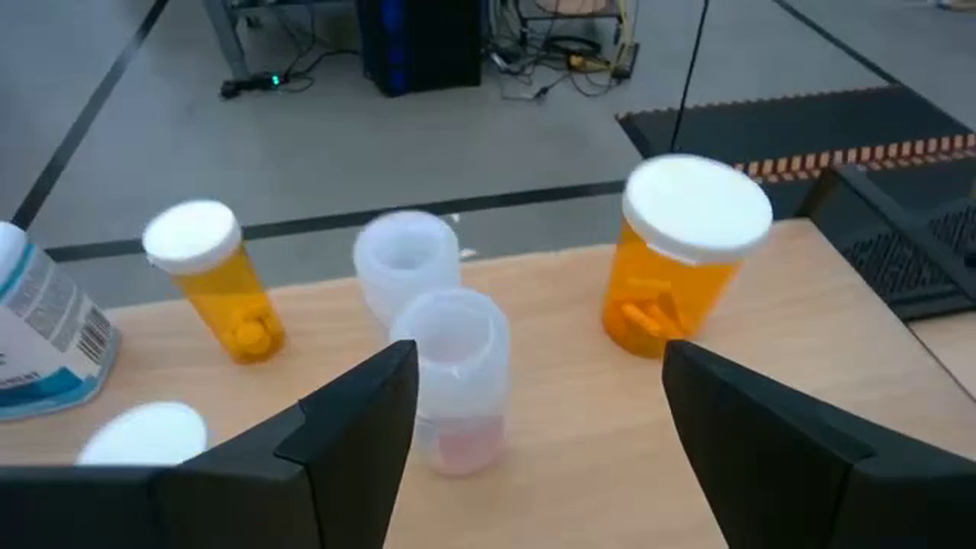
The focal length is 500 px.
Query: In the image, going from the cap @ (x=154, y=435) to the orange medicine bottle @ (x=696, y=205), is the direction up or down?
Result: Up.
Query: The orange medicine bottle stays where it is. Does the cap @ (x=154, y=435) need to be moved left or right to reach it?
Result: Right.
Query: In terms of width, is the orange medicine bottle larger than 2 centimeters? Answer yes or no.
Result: Yes.
